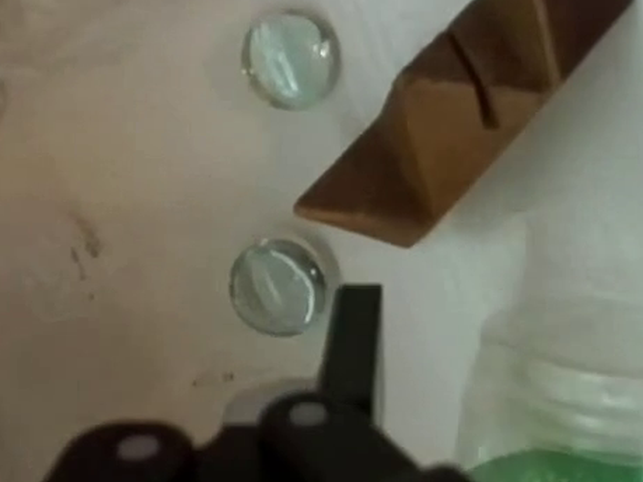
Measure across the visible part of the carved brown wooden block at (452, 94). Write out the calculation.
Physical size ~ 2.1 cm
Edge pixels: (412, 61), (510, 142)
Apparent size = sqrt((510 - 412)**2 + (142 - 61)**2) = 127 px
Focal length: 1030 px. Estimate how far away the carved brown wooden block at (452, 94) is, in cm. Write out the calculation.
Distance = focal length * physical size / apparent size = 1030 * 2.1 / 127 = 17.0 cm
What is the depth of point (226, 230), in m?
0.206
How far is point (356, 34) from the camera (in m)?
0.186
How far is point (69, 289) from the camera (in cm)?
22.1
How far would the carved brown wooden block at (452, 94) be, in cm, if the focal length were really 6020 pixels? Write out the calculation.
Distance = focal length * physical size / apparent size = 6020 * 2.1 / 127 = 99.5 cm
